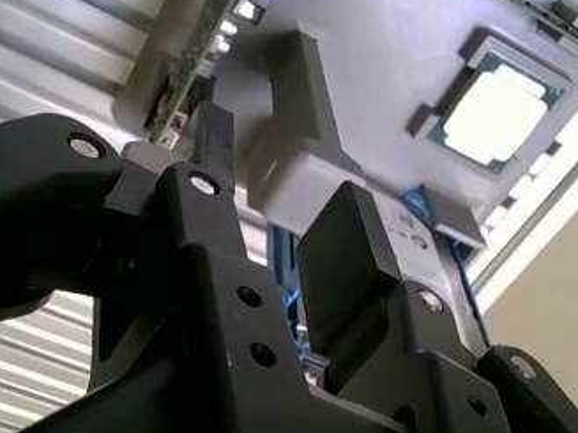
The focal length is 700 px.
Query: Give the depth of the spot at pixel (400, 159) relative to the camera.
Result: Roughly 15.1in.
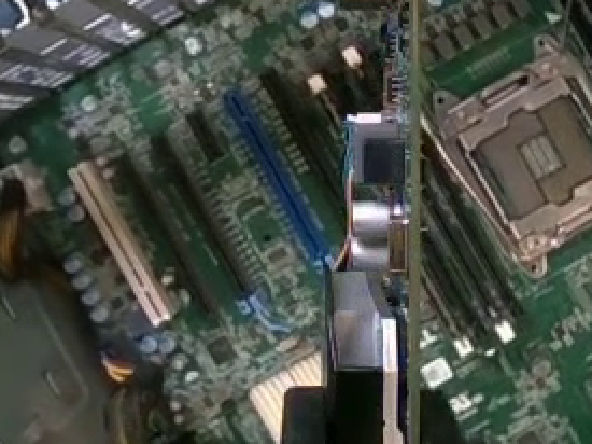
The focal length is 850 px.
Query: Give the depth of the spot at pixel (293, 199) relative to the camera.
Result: Roughly 16.2in.
